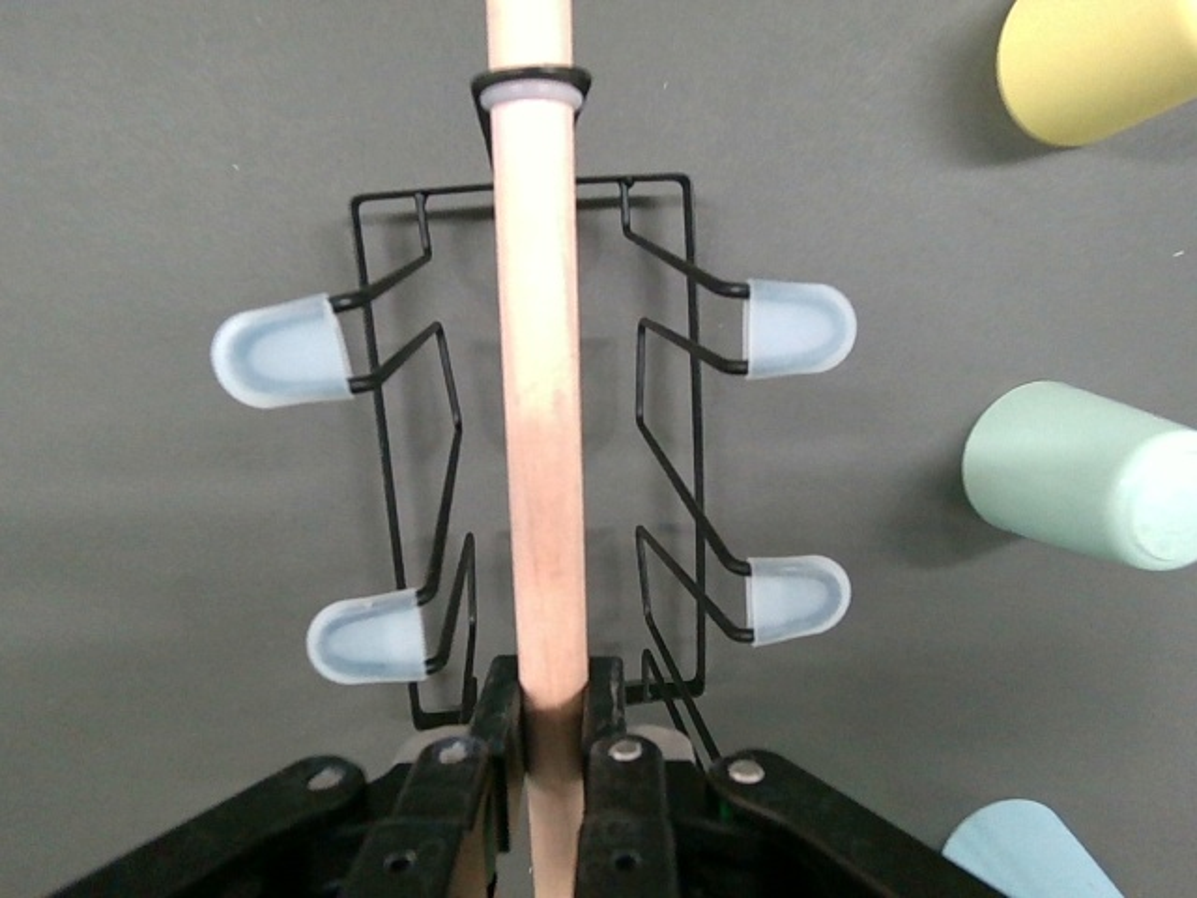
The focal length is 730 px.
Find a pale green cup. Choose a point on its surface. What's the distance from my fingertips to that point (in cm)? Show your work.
Where the fingertips would meet: pixel (558, 731), depth ≈ 16.4 cm
Pale green cup: pixel (1070, 468), depth ≈ 28.3 cm
Ahead = object depth − fingertip depth = 28.3 − 16.4 = 11.9 cm
Right of the fingertips ≈ 19.4 cm
Down from the fingertips ≈ -5.8 cm
Total distance = √(ahead² + right² + down²) = √(11.9² + 19.4² + (-5.8)²) = 23.5 cm
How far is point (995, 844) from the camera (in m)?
0.383
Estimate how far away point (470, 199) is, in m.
0.304
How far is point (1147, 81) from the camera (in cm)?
26.7
